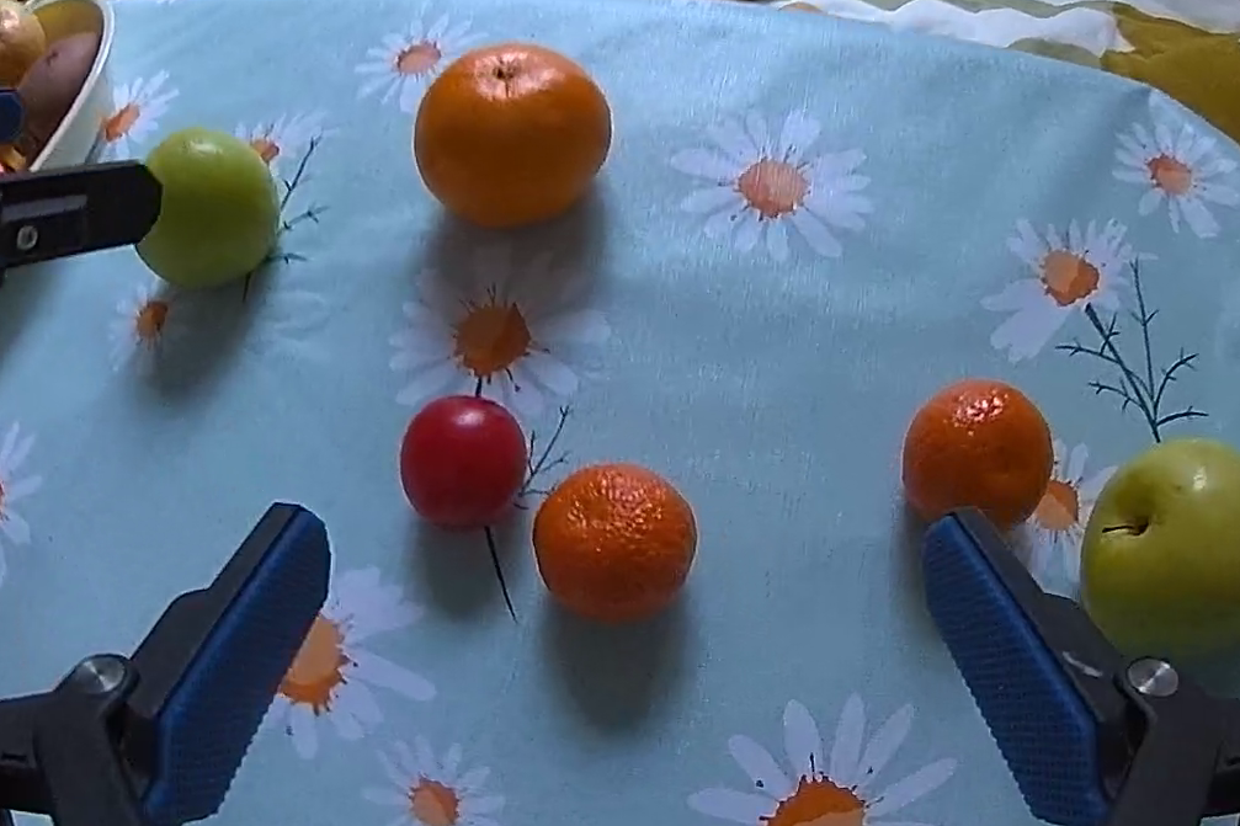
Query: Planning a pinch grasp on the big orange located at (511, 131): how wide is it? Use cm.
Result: 5.5 cm
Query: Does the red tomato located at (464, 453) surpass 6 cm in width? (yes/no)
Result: no
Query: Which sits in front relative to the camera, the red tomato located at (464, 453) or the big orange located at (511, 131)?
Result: the red tomato
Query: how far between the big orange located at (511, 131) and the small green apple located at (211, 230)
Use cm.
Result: 9.9 cm
